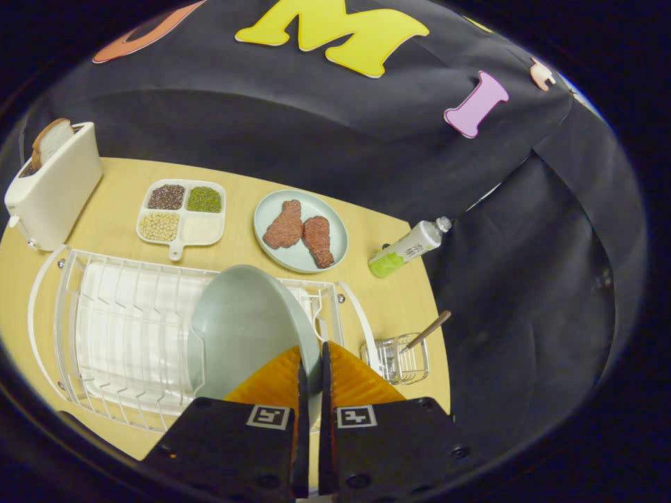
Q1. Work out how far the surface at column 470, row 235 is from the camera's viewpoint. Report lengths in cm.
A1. Around 87.2 cm.

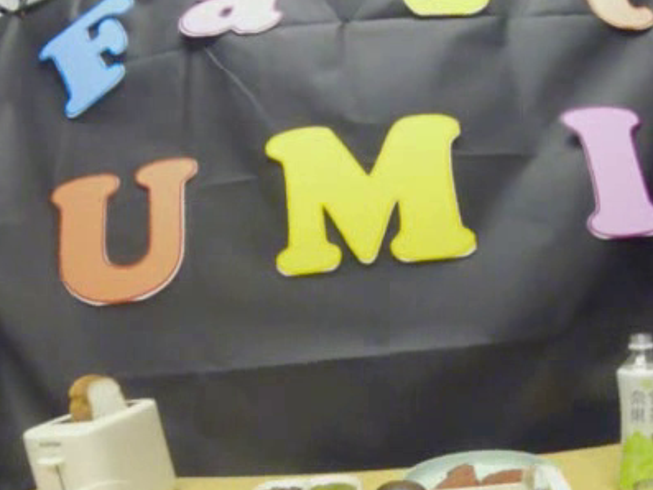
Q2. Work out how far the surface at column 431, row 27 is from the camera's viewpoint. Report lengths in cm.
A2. Around 100.5 cm.

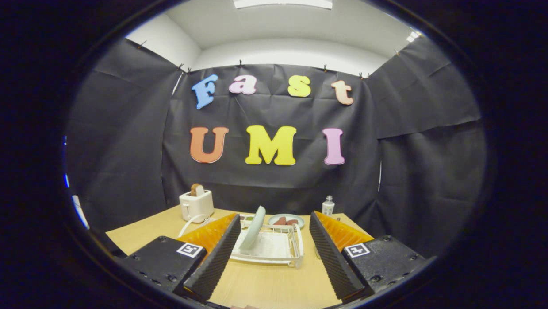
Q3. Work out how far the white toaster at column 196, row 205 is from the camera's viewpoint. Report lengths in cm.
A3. Around 58.3 cm.

